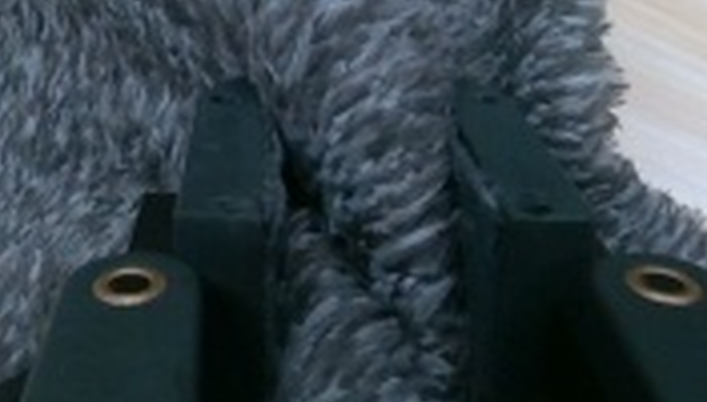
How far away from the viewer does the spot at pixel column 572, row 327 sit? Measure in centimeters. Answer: 7.7 centimeters.
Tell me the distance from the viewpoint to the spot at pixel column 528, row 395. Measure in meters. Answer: 0.084 meters.
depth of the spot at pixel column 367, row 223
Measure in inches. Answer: 3.6 inches.
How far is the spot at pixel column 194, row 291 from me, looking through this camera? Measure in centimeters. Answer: 7.1 centimeters.
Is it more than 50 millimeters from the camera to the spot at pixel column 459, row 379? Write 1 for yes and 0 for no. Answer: 1
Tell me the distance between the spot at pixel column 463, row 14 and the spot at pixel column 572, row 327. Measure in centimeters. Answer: 4.4 centimeters.
